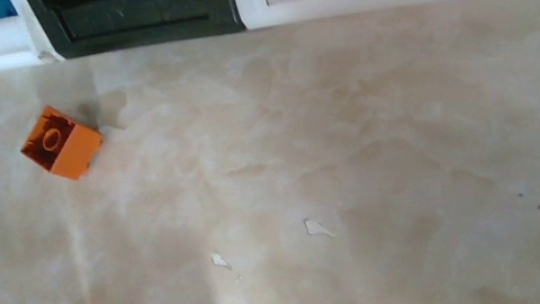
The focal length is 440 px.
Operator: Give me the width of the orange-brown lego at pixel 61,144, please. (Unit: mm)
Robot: ~38mm
